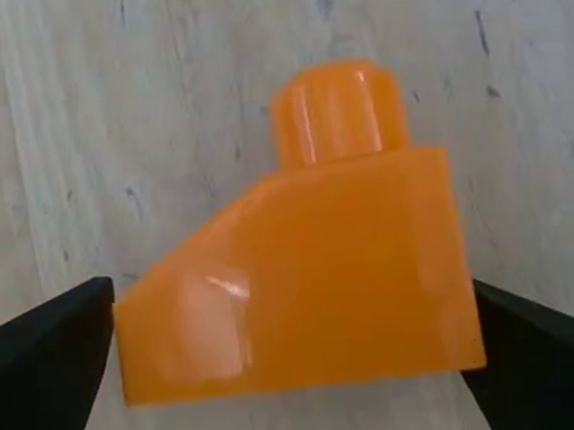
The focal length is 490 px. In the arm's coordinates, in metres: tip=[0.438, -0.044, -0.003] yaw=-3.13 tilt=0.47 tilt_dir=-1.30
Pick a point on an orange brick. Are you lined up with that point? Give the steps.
Orange brick: at (308, 284)
Where the gripper would land: (274, 290)
Offset right in the image ~ 0.007 m
Offset up in the image ~ 0.003 m
Image right, in the arm's axes = (cos(yaw), sin(yaw)) = (cos(-3.13), sin(-3.13)) = (-1.000, -0.012)
Image up, in the arm's axes = (-sin(yaw), cos(yaw)) = (0.012, -1.000)
Move = offset right * image right + offset up * image up = 0.007 * (-1.000, -0.012) + 0.003 * (0.012, -1.000) = (-0.007, -0.003) m
Target = tip + move = (0.438, -0.044) + (-0.007, -0.003) = (0.431, -0.047) m
Distance to move = sqrt((-0.007)**2 + (-0.003)**2) = 0.008 m
Lined up (within 0.02 m)? 0.008 < 0.02, so yes
